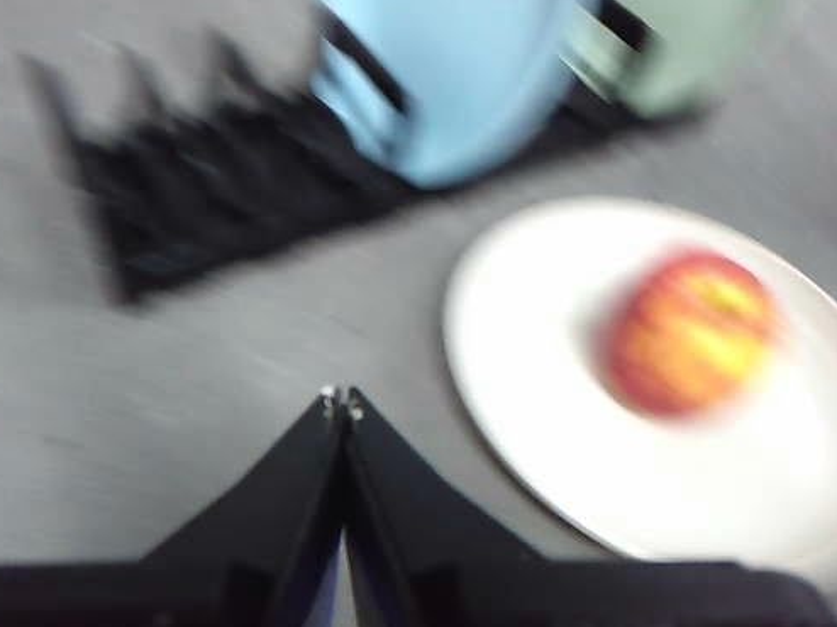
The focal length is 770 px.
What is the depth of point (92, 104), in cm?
52.3
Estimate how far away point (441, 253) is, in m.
0.44
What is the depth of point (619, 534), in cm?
32.4
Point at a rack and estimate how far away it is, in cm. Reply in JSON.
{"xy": [212, 182], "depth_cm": 44.1}
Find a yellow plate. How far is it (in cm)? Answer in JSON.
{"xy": [549, 412], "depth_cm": 36.2}
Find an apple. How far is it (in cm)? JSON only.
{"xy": [688, 334], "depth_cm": 32.6}
